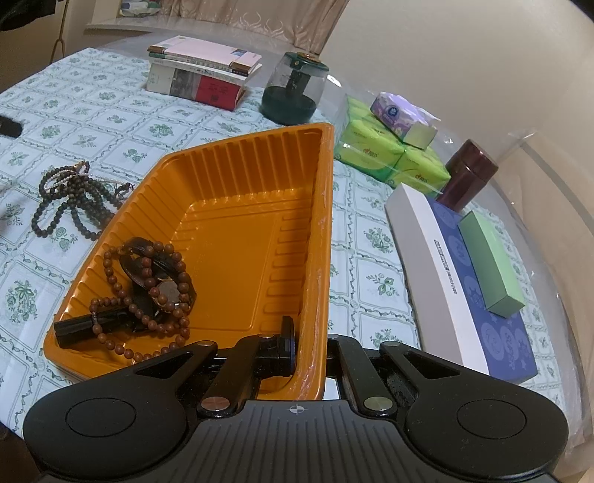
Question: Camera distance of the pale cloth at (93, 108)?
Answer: approx. 36.6 centimetres

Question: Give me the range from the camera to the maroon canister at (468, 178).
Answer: approx. 55.1 centimetres

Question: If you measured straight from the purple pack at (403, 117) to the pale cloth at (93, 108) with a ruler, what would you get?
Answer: approx. 62.5 centimetres

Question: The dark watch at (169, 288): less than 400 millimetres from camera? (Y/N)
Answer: Y

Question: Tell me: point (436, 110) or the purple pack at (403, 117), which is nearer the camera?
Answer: the purple pack at (403, 117)

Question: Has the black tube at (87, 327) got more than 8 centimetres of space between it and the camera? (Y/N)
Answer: Y

